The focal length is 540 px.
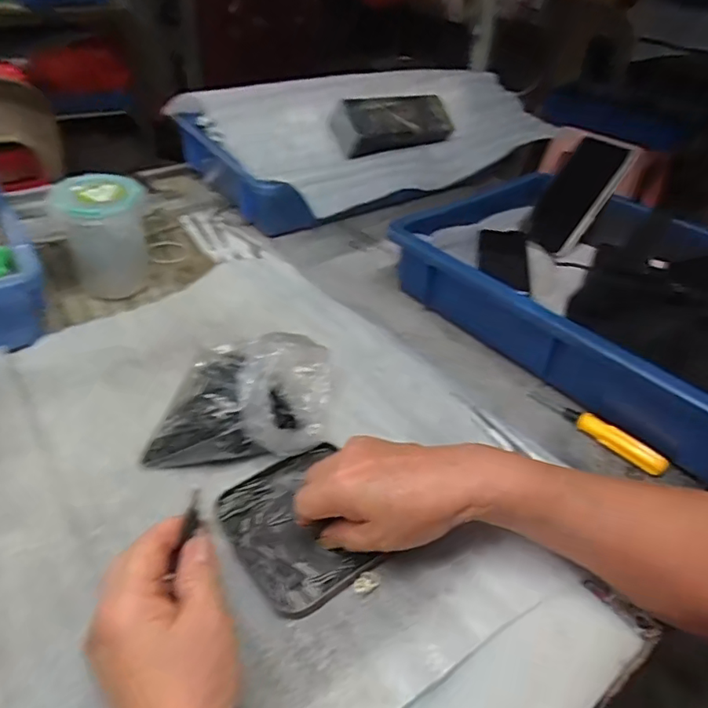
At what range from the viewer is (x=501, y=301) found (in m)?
0.471

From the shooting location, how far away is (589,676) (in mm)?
299

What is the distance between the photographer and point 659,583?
0.301 m

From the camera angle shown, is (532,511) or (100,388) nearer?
(532,511)

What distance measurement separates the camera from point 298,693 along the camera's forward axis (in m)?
0.283

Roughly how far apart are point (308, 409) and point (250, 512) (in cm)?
9.4

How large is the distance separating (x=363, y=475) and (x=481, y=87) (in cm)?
71.8

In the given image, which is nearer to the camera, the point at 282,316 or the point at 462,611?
the point at 462,611

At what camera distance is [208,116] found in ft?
2.214

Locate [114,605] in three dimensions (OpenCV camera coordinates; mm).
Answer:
(-107, 113, 241)

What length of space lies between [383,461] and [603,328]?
0.996ft

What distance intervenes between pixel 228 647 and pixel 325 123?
23.97 inches

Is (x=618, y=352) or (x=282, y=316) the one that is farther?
(x=282, y=316)

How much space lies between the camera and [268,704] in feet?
0.914

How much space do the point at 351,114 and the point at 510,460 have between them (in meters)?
0.512

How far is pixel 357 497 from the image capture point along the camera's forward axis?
306 mm

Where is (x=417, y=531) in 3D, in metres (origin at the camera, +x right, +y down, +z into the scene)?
(0.036, 0.100, 0.305)

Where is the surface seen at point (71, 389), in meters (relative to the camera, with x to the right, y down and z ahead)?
(-0.236, 0.030, 0.450)

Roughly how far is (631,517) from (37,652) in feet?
1.102

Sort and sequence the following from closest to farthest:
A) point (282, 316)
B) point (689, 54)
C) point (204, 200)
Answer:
1. point (282, 316)
2. point (204, 200)
3. point (689, 54)

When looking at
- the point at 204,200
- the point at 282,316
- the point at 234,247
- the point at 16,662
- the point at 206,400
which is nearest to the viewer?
the point at 16,662

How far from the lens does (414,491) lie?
11.92 inches

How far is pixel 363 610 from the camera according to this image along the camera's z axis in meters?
0.320
